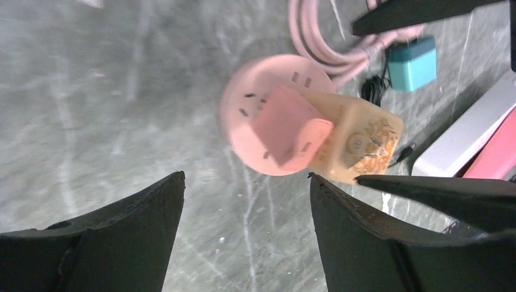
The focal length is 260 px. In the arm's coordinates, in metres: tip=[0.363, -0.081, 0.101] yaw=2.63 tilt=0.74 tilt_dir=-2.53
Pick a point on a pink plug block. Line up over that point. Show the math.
Pink plug block: pixel (291, 127)
Where the gripper would land: (214, 144)
Error right in the picture ≈ 0.034 m
Error up in the picture ≈ 0.026 m
Picture right, in the arm's axes = (cos(yaw), sin(yaw)) = (cos(2.63), sin(2.63)) = (-0.872, 0.490)
Picture up, in the arm's axes = (-sin(yaw), cos(yaw)) = (-0.490, -0.872)
Move = error right × picture right + error up × picture up = 0.034 × (-0.872, 0.490) + 0.026 × (-0.490, -0.872) = (-0.042, -0.006) m
Goal = tip + move = (0.363, -0.081) + (-0.042, -0.006) = (0.321, -0.087) m
Distance to move = √((-0.042)² + (-0.006)²) = 0.042 m
Lined up before the move (within 0.02 m)? 0.042 ≥ 0.02, so no
